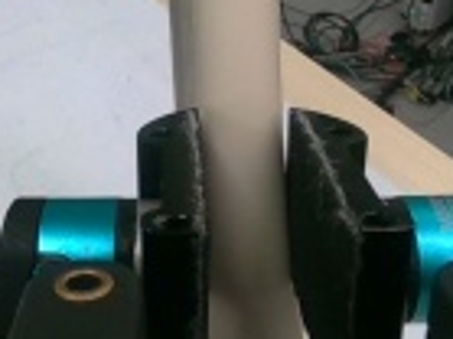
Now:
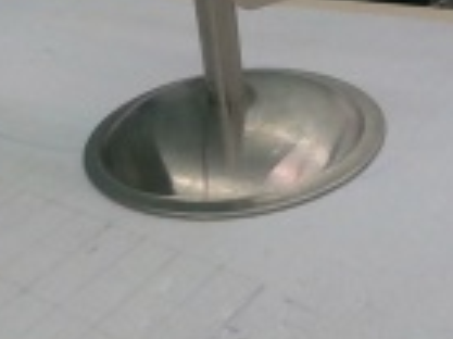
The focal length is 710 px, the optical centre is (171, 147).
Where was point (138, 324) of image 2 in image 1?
out of view
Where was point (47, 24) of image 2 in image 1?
[129, 77]
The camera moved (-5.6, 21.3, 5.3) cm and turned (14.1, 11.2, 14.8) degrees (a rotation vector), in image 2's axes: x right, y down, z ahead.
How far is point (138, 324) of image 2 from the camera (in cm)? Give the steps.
In image 1: out of view, so can't triangulate
Depth: about 23.2 cm
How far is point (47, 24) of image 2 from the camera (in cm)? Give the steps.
In image 1: (129, 77)
Lens distortion: small
Without the rotation = (129, 77) rotated by (-14.1, -11.2, -14.8) degrees = (-8, 284)
Shift in y = 284 - 24 = 260 px
Pixels from centre = 284 - 147 = 137 px
Depth = (focal length * move down - pixels from centre * move ahead) / shift = (710 * 21.3 - 137 * 5.3) / 260 = (15123 - 726.1) / 260 = 14396.9 / 260 = 55.4 cm
